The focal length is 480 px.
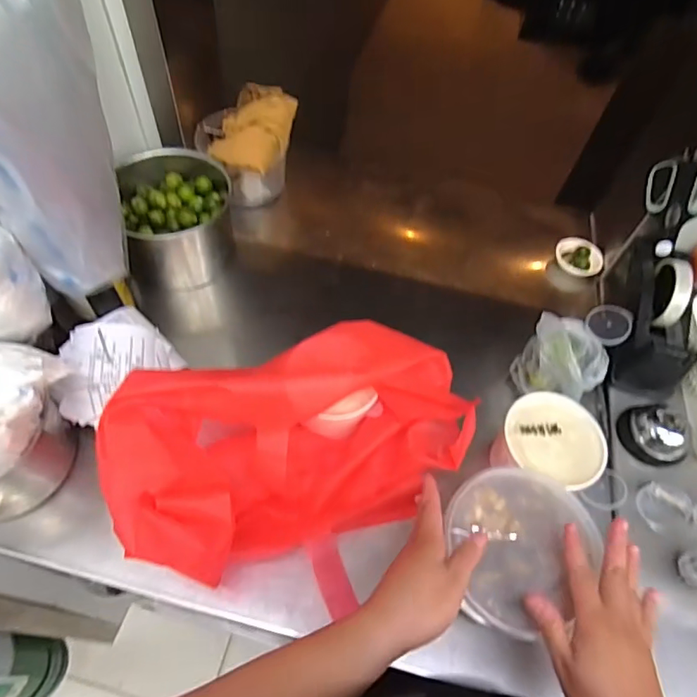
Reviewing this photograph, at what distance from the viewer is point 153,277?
68.7 cm

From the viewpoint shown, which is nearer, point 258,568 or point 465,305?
point 258,568

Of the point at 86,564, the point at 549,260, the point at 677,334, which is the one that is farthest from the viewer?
the point at 549,260

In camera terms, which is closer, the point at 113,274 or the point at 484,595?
the point at 484,595

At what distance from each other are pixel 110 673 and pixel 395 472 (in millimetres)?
1078

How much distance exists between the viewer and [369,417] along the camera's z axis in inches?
21.04

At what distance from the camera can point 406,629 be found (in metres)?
0.349

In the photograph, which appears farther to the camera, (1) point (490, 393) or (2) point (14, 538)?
(1) point (490, 393)

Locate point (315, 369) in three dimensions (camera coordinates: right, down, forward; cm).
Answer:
(-3.7, 2.3, 53.6)

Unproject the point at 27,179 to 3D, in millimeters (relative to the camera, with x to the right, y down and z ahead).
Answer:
(-263, -138, 393)

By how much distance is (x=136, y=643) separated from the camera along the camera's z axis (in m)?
1.170

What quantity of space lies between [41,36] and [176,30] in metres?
0.351

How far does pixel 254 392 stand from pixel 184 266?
32.0 cm

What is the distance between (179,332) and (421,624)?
1.953ft

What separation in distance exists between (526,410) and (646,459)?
196mm

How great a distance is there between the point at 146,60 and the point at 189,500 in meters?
0.597

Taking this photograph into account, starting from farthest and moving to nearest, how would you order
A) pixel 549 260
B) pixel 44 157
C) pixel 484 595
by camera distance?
pixel 549 260
pixel 484 595
pixel 44 157

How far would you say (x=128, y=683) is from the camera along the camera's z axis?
3.760 feet

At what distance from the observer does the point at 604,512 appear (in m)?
0.558

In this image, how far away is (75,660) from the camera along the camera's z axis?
110.4 cm

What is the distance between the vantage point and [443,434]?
508 mm

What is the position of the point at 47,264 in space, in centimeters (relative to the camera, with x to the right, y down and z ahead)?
(-31.3, -8.7, 50.0)

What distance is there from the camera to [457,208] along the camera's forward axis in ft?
2.772
